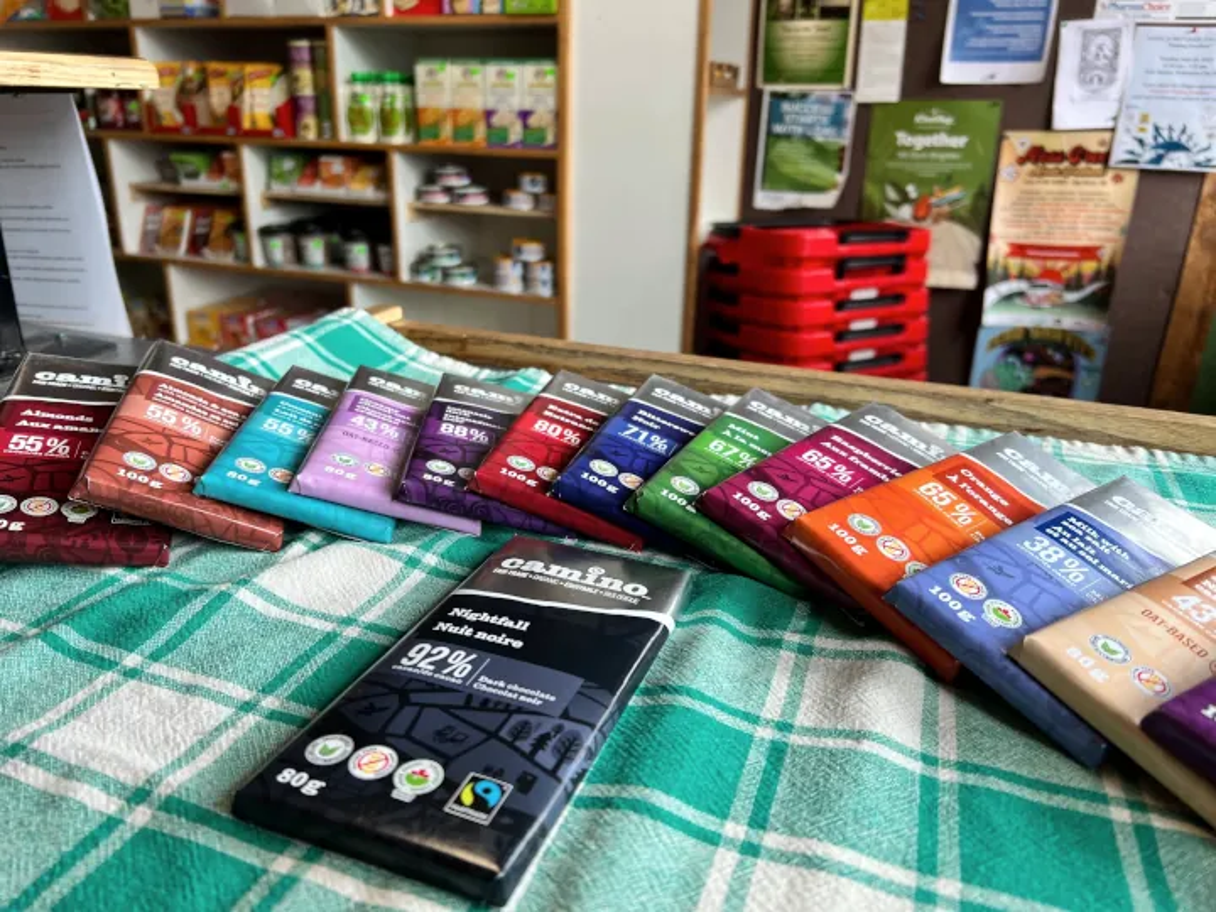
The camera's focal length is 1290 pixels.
Is the burgundy chocolate bar wrapper at (178, 446) more in the foreground than the surface at (1066, 776)?
A) No
B) Yes
A
depth from camera for the blue chocolate bar wrapper at (281, 460)
A) 55.9 inches
B) 5.3 inches
C) 11.7 inches
D) 25.5 inches
D
How far is the purple chocolate bar wrapper at (374, 450) from me, looking through this camera?
A) 52.3 inches
B) 26.3 inches
C) 13.2 inches
B
